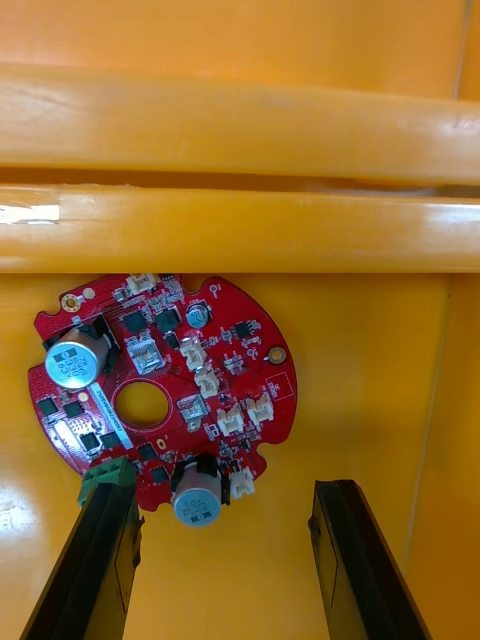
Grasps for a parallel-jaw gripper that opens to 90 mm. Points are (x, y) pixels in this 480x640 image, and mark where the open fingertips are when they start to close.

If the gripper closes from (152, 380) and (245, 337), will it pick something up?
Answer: Yes

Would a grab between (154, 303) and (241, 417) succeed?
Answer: No

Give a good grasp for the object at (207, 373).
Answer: [[157, 376], [244, 354]]

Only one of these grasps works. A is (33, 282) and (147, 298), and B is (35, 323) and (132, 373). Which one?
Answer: B

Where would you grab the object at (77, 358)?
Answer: [[32, 313], [132, 384]]

